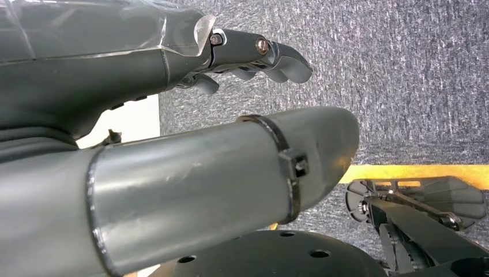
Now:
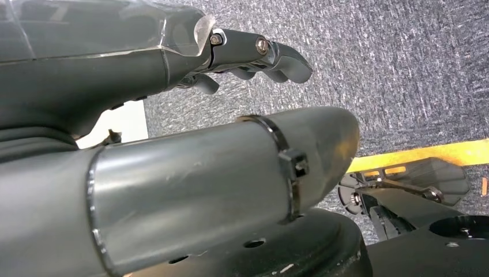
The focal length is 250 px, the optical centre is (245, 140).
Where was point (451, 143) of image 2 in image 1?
[474, 165]
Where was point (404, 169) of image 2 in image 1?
[418, 184]
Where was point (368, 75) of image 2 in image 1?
[395, 81]
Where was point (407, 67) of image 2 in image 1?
[439, 77]
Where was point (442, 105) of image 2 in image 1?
[471, 123]
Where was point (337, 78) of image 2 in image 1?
[361, 79]
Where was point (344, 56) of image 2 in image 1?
[372, 57]
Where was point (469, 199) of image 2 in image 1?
[483, 225]
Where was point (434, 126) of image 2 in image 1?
[458, 144]
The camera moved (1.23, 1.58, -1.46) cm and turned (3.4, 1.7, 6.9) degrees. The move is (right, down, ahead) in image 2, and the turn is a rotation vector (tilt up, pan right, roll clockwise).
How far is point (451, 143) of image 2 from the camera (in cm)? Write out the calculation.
Match in image 1: (474, 165)
Lens distortion: small
With the camera's turn undone = (474, 165) rotated by (-3.4, -1.7, -6.9) degrees = (464, 152)
Parallax in x = 464 - 451 = 13 px
Pixels from centre = 464 - 245 = 219 px
Depth = (focal length * move right - pixels from centre * move ahead) / parallax = (250 * 1.23 - 219 * (-1.46)) / 13 = (307.5 - (-319.74)) / 13 = 627.24 / 13 = 48.2 cm
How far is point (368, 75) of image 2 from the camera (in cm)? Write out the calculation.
Match in image 1: (395, 81)
Lens distortion: small
With the camera's turn undone = (395, 81) rotated by (-3.4, -1.7, -6.9) degrees = (376, 81)
Parallax in x = 376 - 368 = 8 px, too small to triangulate
Estimated depth: about 57.2 cm
